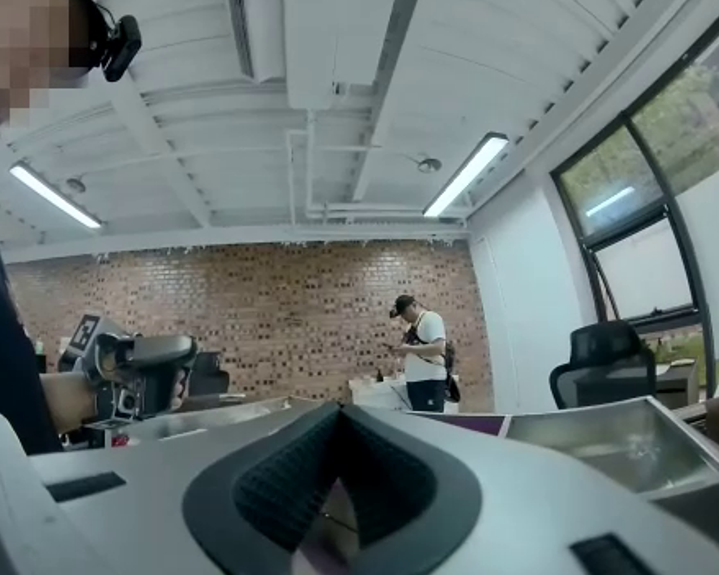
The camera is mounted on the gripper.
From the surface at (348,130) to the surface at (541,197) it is 1.92m.
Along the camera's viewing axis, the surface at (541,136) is 1.76m out.
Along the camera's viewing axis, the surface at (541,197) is 2.02m out.
